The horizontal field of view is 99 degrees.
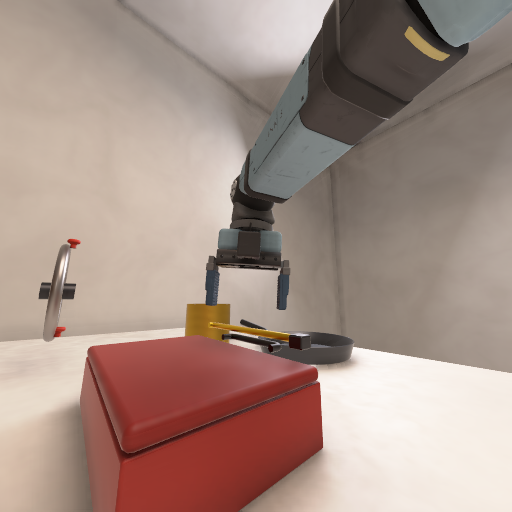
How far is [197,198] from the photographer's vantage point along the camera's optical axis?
1457 mm

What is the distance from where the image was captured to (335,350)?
495 millimetres

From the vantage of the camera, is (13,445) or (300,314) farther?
(300,314)

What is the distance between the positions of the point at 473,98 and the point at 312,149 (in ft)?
8.579

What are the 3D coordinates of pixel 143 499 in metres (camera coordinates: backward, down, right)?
(-0.116, 0.130, -0.060)

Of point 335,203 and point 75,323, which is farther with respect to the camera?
point 335,203

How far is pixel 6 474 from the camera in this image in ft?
0.592

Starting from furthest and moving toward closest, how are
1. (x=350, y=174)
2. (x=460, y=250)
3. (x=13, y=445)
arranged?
(x=350, y=174) > (x=460, y=250) > (x=13, y=445)

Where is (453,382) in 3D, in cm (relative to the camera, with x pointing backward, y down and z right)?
(-39.2, 22.8, 35.6)

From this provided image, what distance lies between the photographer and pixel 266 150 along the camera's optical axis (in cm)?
23.1

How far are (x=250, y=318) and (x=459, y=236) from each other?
1.769m

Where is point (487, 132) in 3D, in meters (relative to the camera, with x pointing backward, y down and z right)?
(-1.684, -0.955, 1.791)

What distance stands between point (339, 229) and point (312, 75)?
255.3cm

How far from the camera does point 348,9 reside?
13.0cm

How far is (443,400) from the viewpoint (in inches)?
12.61

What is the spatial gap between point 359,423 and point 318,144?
313 mm

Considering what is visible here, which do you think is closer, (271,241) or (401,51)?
(401,51)

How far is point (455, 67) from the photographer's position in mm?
1667

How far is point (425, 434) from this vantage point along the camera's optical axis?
9.38 inches

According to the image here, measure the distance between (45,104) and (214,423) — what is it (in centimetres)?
152.3

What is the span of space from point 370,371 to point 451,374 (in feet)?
0.507

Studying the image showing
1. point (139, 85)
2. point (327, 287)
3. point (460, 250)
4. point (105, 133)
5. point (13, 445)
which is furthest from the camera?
point (327, 287)

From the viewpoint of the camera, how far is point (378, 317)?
82.39 inches
